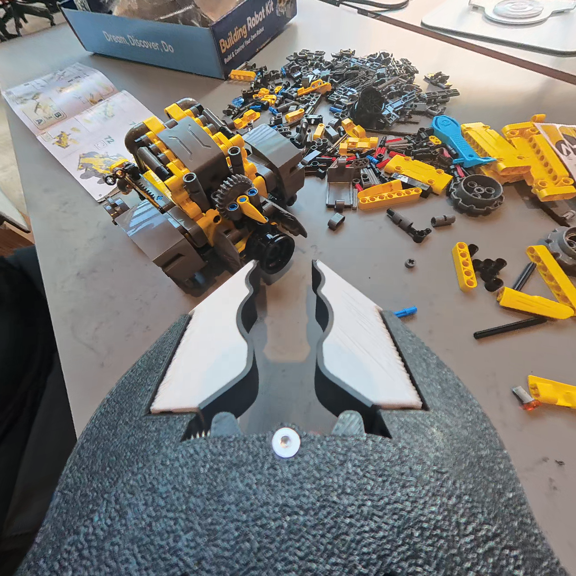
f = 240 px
Q1. What is the depth value of the grey table at (93, 296) (metres)? Just the number.
A1. 0.202

Q2. What's the distance from my viewpoint to the surface at (368, 256) (metres)? Just the number.
A2. 0.197

Q3. Which object, the blue box at (187, 34) or the surface at (447, 359), has more distance to the camera?
A3. blue box at (187, 34)

Q4. Which is farther out, the surface at (360, 28) or the surface at (228, 40)?
A4. surface at (360, 28)

Q5. Need the farther of the surface at (13, 426) and the surface at (276, 11) from the camera.
A5. surface at (276, 11)

Q6. Tell me if the surface at (529, 104) is nearer to the camera than 0.15 m. (Y/N)
A6. N.

Q7. From the grey table at (93, 296), how far is the blue box at (187, 34) (metres)? Just the number.
A7. 0.372

